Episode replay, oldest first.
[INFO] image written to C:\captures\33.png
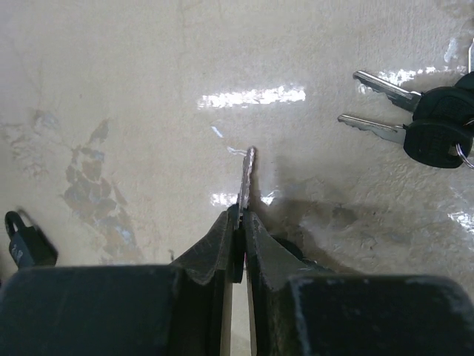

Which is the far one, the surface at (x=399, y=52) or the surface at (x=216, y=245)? the surface at (x=399, y=52)
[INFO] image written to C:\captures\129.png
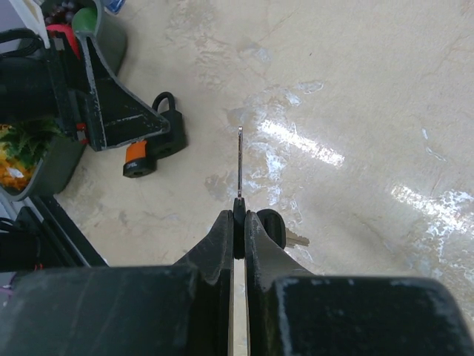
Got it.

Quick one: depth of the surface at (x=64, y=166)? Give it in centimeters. 46.8 cm
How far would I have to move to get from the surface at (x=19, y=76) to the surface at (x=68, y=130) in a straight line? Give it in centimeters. 5.4 cm
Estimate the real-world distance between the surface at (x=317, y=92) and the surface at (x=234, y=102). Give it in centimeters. 9.8 cm
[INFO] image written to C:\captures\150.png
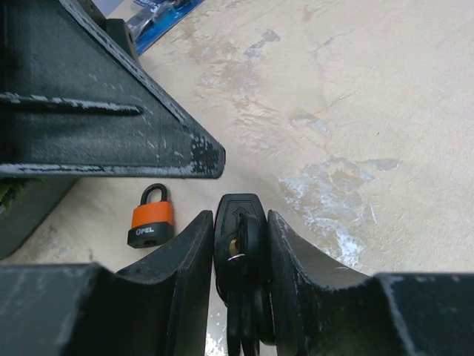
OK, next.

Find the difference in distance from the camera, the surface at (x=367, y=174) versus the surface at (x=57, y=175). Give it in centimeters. 19.0 cm
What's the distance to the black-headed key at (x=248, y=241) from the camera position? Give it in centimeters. 12.5 cm
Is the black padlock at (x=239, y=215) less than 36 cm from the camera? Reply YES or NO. YES
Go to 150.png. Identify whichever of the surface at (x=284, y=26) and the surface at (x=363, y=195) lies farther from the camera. the surface at (x=284, y=26)
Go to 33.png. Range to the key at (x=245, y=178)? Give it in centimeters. 17.3 cm
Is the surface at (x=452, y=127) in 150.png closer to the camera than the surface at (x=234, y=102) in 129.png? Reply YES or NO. YES
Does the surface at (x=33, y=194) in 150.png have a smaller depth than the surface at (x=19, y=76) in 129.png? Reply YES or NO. NO
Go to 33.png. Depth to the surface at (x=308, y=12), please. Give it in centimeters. 13.8 cm
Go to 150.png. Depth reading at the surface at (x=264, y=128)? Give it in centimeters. 33.8 cm
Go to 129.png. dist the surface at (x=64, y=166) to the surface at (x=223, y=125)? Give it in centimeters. 29.4 cm
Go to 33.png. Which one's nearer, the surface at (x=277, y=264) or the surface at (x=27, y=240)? the surface at (x=277, y=264)
